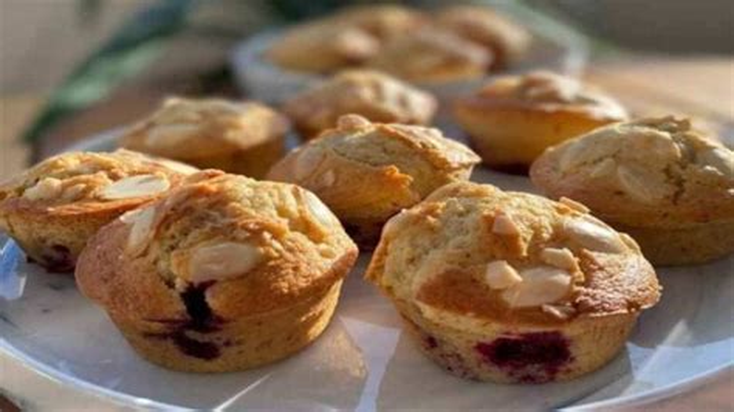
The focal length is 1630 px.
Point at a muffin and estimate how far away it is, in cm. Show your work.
Location: (511, 282)
Endpoints: (375, 257), (654, 304)
Apparent size = sqrt((654 - 375)^2 + (304 - 257)^2) = 283 px
Actual size ≈ 6.8 cm
Distance = focal length * actual size / apparent size = 1630 * 6.8 / 283 = 39.2 cm
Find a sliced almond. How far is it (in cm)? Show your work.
Location: (222, 262)
Endpoints: (183, 274), (260, 253)
Apparent size = sqrt((260 - 183)^2 + (274 - 253)^2) = 80 px
Actual size ≈ 2.0 cm
Distance = focal length * actual size / apparent size = 1630 * 2.0 / 80 = 40.8 cm
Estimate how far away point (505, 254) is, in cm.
39.4
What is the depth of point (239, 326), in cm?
39.8
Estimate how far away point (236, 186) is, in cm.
41.4
